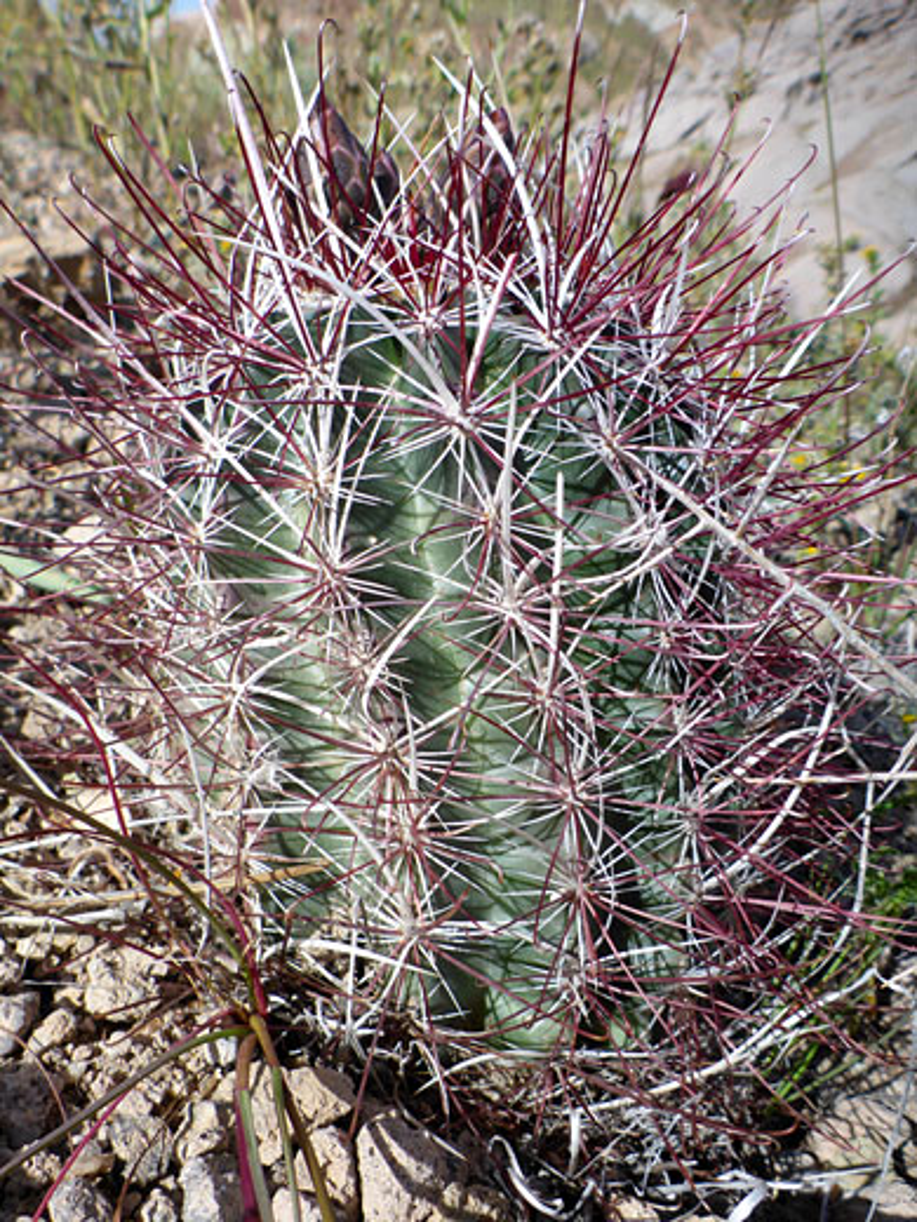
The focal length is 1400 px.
**distance from camera to the flat stone at column 309, row 1100, in millimetres? A rough figure will do.**
The camera is 256 millimeters from the flat stone at column 309, row 1100.

**What depth does the camera see the gray rock at column 417, row 1178 at, in millimetres? A rough figure will do.**
249 millimeters.

**From where this photo was taken, how far away is pixel column 466, row 999, in millimetres? A rough figure will do.**
Its depth is about 269 millimeters.

**How far is pixel column 553, row 727 from me, looking through this camera, in millimetres? A rough figure will do.**
Approximately 238 millimeters.

**Where along the depth axis is pixel column 527, row 630, counting from the camera, in millimetres? A rough figure will do.**
235 millimeters.

**Tell me if pixel column 323, row 710 is beyond 400 millimeters from the camera.**
no

**What is the true 3D distance from the flat stone at column 309, row 1100 to the gray rock at column 417, row 1178, in millimetres? A rough figure will do.**
I'd say 24 millimeters.

